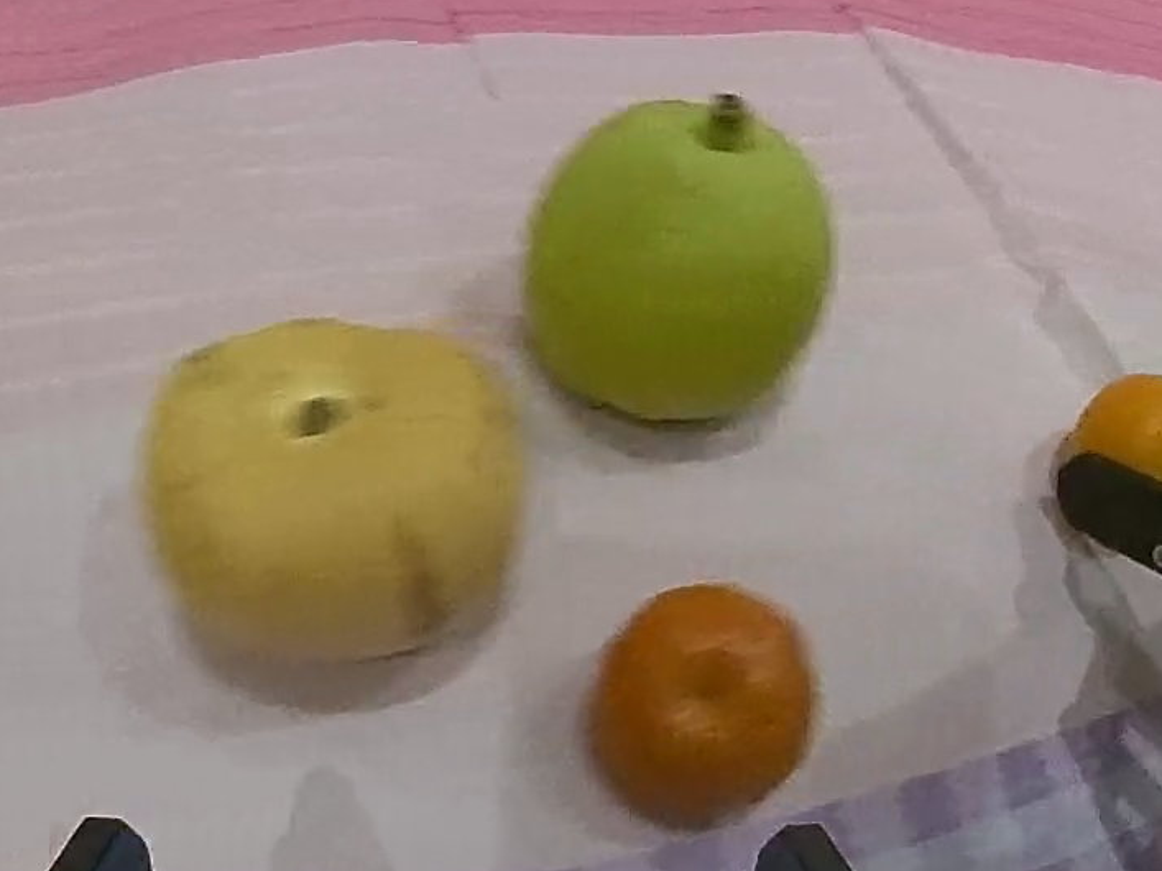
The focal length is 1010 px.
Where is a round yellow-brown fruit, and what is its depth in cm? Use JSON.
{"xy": [329, 474], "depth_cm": 15.2}
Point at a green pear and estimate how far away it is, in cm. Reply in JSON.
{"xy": [676, 244], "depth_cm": 17.6}
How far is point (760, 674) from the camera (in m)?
0.16
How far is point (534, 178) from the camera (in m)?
0.26
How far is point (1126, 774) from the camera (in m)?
0.18
